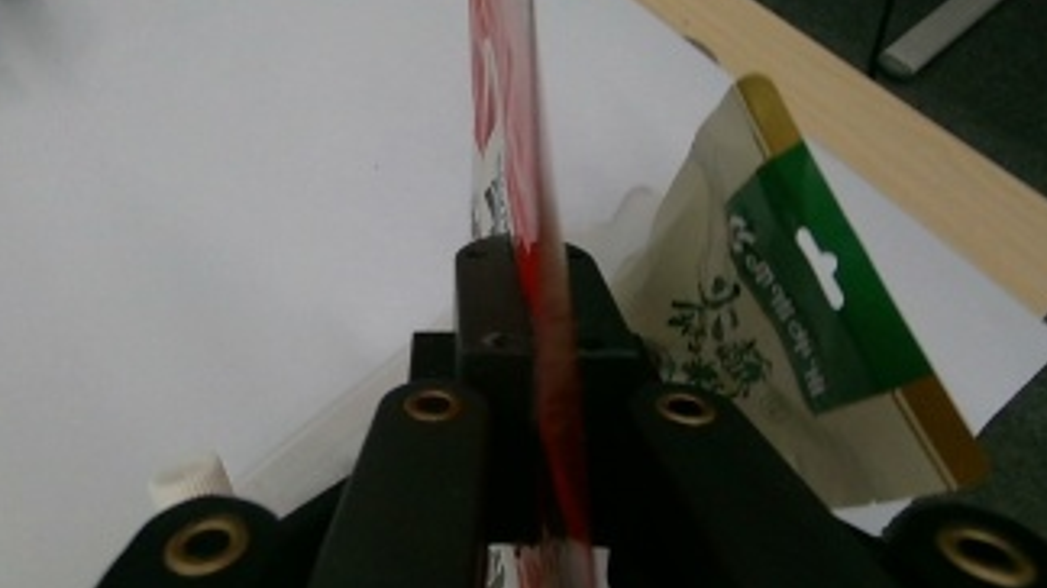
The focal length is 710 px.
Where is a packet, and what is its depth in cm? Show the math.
Pixel: (751, 292)
Endpoints: (681, 170), (868, 498)
Apparent span = sqrt((868 - 681)^2 + (498 - 170)^2) = 378 px
Real span: about 12.5 cm
Distance = focal length * real span / apparent span = 710 * 12.5 / 378 = 23.5 cm
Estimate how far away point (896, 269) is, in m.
0.37
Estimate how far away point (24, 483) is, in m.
0.33
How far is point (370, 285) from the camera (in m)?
0.37
